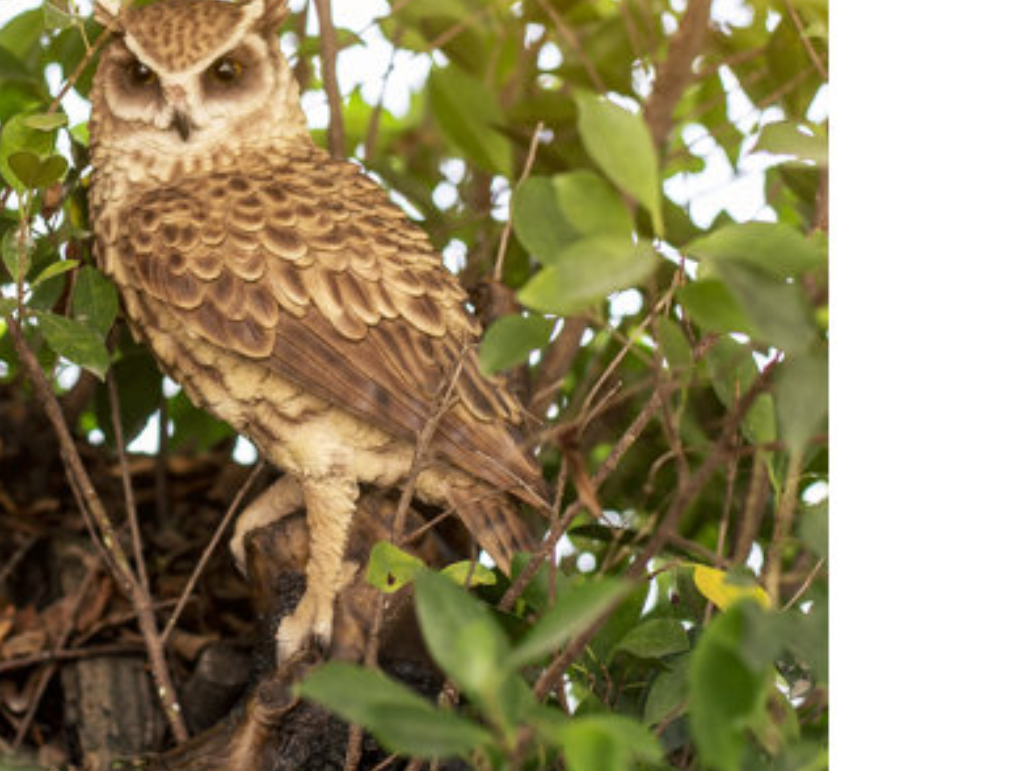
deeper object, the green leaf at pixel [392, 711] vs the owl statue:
the owl statue
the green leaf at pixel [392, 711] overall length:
0.08 metres
